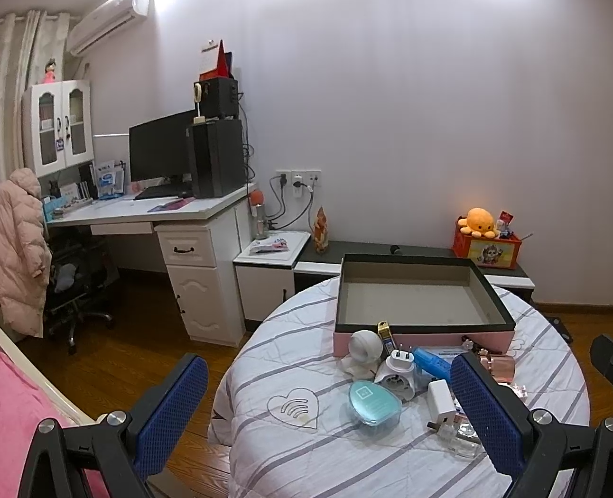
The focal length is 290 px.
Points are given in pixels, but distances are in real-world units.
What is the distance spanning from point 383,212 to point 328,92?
0.70 m

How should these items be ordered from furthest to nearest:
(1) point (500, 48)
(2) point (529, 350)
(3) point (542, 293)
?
(3) point (542, 293), (1) point (500, 48), (2) point (529, 350)

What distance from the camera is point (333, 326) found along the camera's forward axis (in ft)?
1.56

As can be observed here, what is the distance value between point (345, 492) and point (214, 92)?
146.3cm

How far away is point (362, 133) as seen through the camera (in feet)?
4.55

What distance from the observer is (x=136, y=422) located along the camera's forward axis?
0.06 m

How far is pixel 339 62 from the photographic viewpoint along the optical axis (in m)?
1.26

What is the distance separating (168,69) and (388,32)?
1313mm

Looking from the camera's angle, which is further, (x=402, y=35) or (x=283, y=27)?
(x=283, y=27)

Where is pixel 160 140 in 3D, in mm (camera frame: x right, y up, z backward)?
(-850, 638, -1460)

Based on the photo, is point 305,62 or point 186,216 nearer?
point 186,216

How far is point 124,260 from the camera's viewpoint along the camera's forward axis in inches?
85.73

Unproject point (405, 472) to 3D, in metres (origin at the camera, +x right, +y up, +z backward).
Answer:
(0.100, -0.232, -0.226)

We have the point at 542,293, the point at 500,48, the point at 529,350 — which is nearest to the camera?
the point at 529,350

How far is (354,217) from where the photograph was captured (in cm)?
156.2

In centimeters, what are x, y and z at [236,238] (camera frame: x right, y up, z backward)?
(-34.4, 5.5, -142.3)

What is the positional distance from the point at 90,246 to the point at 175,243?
90.0 centimetres

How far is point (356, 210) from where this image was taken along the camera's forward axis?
154.7 centimetres

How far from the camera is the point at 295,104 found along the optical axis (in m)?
1.40

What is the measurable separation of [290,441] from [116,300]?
2.15 m

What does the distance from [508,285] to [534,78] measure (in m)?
1.15

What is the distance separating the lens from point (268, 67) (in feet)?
4.41

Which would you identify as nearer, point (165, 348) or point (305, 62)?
point (305, 62)
